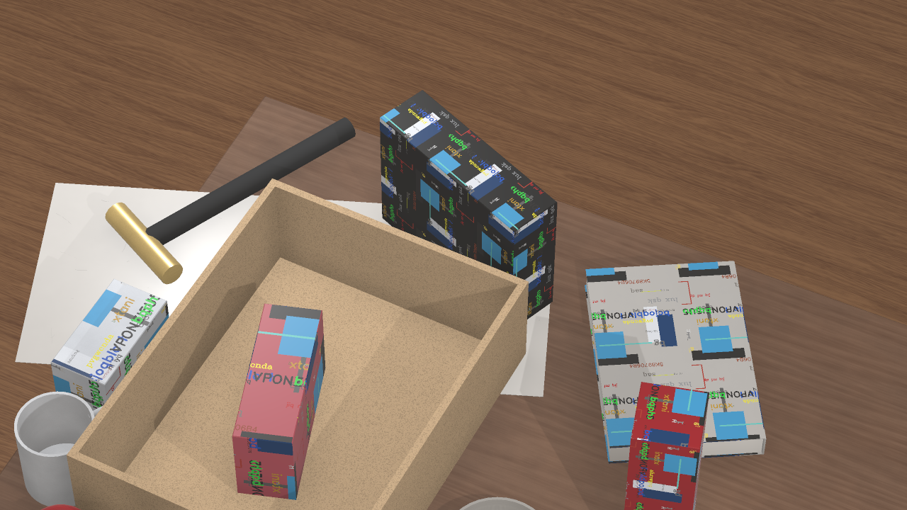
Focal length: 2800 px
Range to the box at (x=465, y=195)? Measure in centimetres. Round it. Answer in JSON.

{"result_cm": 287}

Pixel (x=454, y=322) is how far from the camera? Measure in centimetres. Round it. Answer in JSON.

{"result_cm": 295}

Need depth of the mug at (x=50, y=443) from the camera. Measure in centimetres. Round it. Answer in JSON.

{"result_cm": 285}

